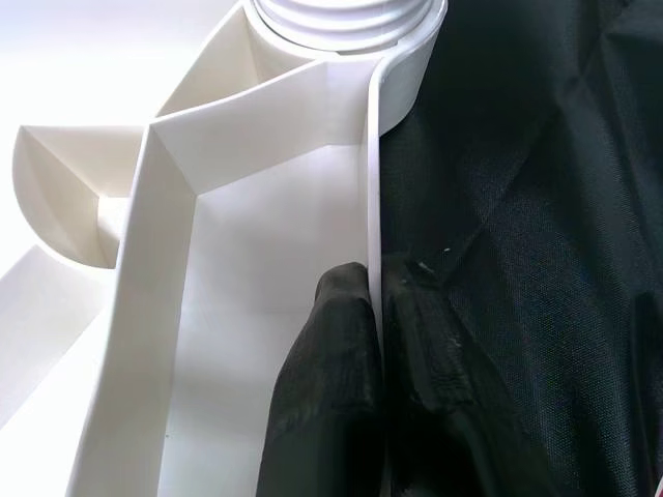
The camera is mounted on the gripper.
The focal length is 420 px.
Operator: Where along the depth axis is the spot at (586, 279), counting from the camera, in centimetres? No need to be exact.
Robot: Estimated at 14 cm.
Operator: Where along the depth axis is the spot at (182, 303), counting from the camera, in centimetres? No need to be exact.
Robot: Estimated at 15 cm.
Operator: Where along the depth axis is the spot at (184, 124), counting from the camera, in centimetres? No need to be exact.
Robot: Estimated at 14 cm.
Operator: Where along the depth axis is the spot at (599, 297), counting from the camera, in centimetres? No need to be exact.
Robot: Estimated at 14 cm.
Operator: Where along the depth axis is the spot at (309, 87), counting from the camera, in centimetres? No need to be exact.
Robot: Estimated at 13 cm.
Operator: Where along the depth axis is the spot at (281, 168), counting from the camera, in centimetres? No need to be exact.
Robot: Estimated at 17 cm.
